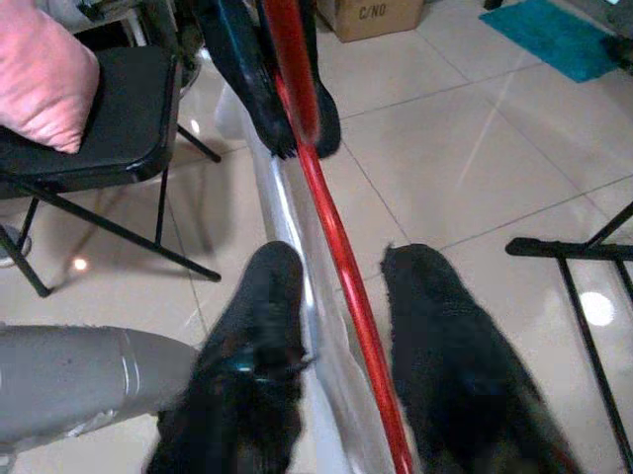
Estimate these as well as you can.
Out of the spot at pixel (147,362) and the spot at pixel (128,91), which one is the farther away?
the spot at pixel (128,91)
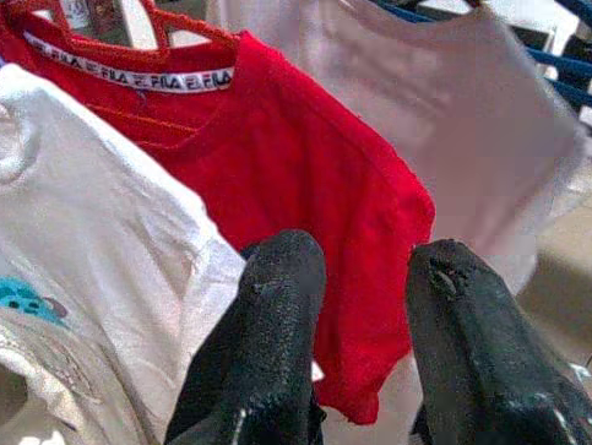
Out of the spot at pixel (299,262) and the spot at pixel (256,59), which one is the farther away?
the spot at pixel (256,59)
